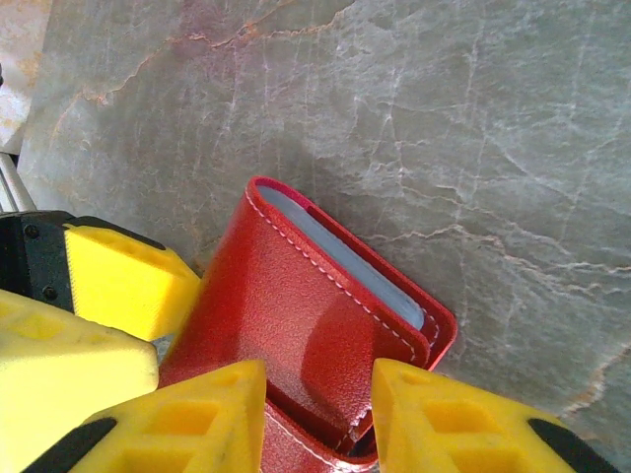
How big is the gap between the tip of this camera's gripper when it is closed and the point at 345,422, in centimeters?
1.3

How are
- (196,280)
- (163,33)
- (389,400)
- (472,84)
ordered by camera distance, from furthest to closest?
1. (163,33)
2. (196,280)
3. (472,84)
4. (389,400)

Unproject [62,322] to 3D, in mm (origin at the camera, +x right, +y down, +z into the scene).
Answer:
(-66, 23, 99)

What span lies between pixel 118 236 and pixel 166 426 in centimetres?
11.5

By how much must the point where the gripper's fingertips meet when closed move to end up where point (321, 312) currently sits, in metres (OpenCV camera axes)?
(0.000, -0.015, 0.004)

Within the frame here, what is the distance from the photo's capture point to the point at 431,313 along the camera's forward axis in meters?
0.098

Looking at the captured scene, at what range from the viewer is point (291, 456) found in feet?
0.328

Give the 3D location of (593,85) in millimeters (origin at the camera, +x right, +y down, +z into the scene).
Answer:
(58, -31, 81)

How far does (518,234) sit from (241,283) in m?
0.073

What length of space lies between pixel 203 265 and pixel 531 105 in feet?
0.442

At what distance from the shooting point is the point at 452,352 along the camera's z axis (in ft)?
0.314

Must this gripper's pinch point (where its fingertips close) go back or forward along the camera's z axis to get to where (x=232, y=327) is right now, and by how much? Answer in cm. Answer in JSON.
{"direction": "forward", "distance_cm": 1.9}

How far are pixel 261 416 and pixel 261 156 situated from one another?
0.095 meters

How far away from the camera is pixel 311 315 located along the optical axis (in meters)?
0.099

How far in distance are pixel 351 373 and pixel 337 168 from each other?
63mm

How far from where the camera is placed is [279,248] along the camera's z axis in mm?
103

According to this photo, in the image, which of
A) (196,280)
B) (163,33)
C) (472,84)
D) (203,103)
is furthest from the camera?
(163,33)

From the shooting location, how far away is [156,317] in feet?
0.503

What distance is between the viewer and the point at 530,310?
8.5 centimetres

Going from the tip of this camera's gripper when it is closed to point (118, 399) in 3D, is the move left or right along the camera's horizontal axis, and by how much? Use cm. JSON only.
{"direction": "left", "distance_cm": 5.2}

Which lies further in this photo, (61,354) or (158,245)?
(158,245)

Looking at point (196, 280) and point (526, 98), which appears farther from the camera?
point (196, 280)

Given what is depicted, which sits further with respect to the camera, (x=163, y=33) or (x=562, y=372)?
(x=163, y=33)

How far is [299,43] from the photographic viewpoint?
140 mm

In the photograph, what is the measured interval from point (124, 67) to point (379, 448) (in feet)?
0.844

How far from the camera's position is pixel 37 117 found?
1.211 ft

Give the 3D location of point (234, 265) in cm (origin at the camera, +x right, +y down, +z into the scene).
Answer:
(-2.5, 0.9, 11.2)
